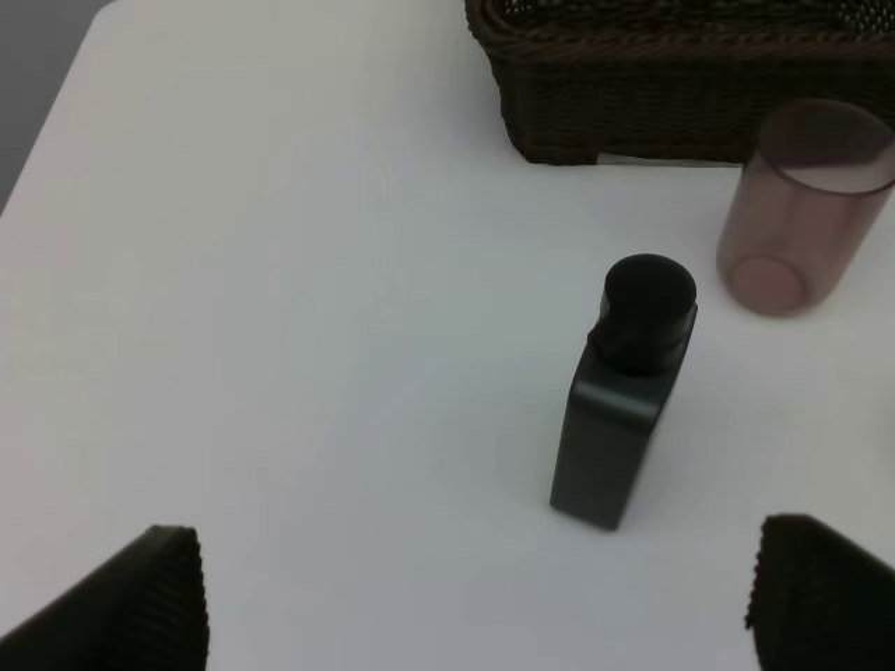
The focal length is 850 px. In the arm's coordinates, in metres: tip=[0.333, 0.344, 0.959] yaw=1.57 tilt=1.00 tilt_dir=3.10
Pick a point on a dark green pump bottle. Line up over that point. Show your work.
Dark green pump bottle: at (623, 418)
Where the gripper would land: below the picture
Error right in the picture ≈ 0.067 m
Error up in the picture ≈ 0.101 m
Picture right, in the arm's axes = (cos(yaw), sin(yaw)) = (cos(1.57), sin(1.57)) = (0.001, 1.000)
Picture up, in the arm's axes = (-sin(yaw), cos(yaw)) = (-1.000, 0.001)
Move = error right × picture right + error up × picture up = 0.067 × (0.001, 1.000) + 0.101 × (-1.000, 0.001) = (-0.101, 0.067) m
New position = tip + move = (0.333, 0.344) + (-0.101, 0.067) = (0.232, 0.411) m
Length of the move = √((-0.101)² + 0.067²) = 0.121 m
Lined up before moving (within 0.02 m)? 0.121 ≥ 0.02, so no
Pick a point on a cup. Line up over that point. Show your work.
Cup: at (804, 211)
Where the gripper would land: below the picture
Error right in the picture ≈ 0.164 m
Error up in the picture ≈ 0.215 m
Picture right, in the arm's axes = (cos(yaw), sin(yaw)) = (cos(1.57), sin(1.57)) = (0.001, 1.000)
Picture up, in the arm's axes = (-sin(yaw), cos(yaw)) = (-1.000, 0.001)
Move = error right × picture right + error up × picture up = 0.164 × (0.001, 1.000) + 0.215 × (-1.000, 0.001) = (-0.215, 0.164) m
New position = tip + move = (0.333, 0.344) + (-0.215, 0.164) = (0.118, 0.508) m
Length of the move = √((-0.215)² + 0.164²) = 0.270 m
Lined up before moving (within 0.02 m)? 0.270 ≥ 0.02, so no
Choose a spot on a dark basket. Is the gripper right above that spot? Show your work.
Dark basket: at (671, 84)
Where the gripper would land: below the picture
Error right in the picture ≈ 0.126 m
Error up in the picture ≈ 0.320 m
Picture right, in the arm's axes = (cos(yaw), sin(yaw)) = (cos(1.57), sin(1.57)) = (0.001, 1.000)
Picture up, in the arm's axes = (-sin(yaw), cos(yaw)) = (-1.000, 0.001)
Move = error right × picture right + error up × picture up = 0.126 × (0.001, 1.000) + 0.320 × (-1.000, 0.001) = (-0.320, 0.126) m
New position = tip + move = (0.333, 0.344) + (-0.320, 0.126) = (0.013, 0.470) m
Length of the move = √((-0.320)² + 0.126²) = 0.344 m
Lined up (within 0.02 m)? 0.344 ≥ 0.02, so no
